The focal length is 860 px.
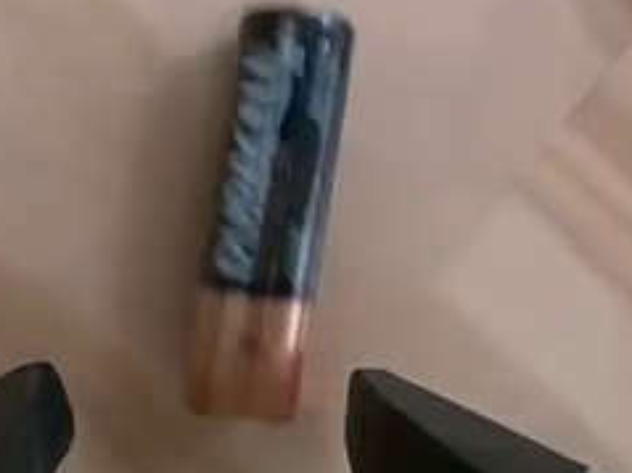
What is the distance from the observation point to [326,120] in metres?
0.100

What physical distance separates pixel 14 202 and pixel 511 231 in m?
0.065

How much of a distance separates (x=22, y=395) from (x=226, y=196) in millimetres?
33

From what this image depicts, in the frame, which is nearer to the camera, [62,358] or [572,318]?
[62,358]

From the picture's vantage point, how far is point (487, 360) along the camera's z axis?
12.1 centimetres

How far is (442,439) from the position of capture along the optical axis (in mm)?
87

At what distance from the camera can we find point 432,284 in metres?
0.118

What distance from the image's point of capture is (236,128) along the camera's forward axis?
0.101m

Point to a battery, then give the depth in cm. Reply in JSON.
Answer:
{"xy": [273, 210], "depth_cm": 9.9}

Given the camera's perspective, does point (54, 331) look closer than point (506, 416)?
Yes

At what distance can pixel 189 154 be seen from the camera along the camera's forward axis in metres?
0.106

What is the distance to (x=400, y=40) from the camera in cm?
11.4

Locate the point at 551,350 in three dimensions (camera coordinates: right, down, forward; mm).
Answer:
(30, 15, 124)

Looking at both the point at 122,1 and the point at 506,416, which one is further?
the point at 506,416

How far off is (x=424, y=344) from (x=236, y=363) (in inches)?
1.15

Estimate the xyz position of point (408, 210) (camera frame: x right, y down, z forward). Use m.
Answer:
(0.011, -0.003, 0.116)

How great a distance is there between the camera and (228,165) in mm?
100

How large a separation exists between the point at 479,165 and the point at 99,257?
5.1 cm
